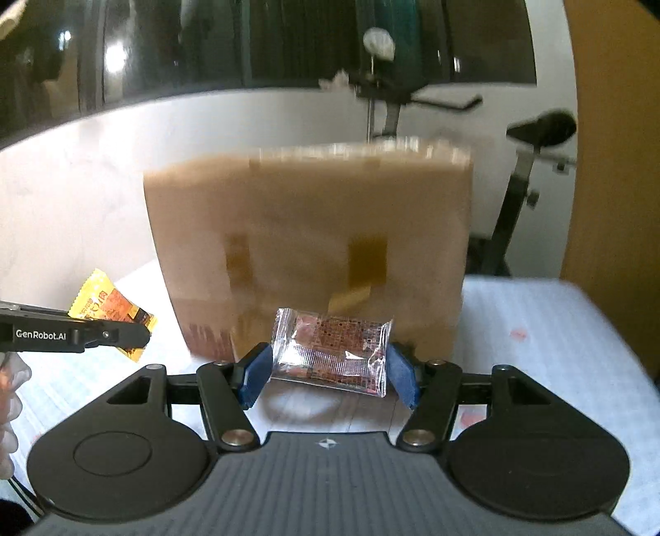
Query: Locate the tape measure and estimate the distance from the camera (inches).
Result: I can't answer that: there isn't a tape measure in the photo.
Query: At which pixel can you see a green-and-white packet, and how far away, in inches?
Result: The camera can't see the green-and-white packet from here.
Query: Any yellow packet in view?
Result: Yes
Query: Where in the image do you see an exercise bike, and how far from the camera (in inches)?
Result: (510,205), 31.8in
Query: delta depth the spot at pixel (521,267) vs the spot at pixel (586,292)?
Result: 25.0in
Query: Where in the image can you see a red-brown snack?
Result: (330,351)
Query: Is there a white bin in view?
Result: No
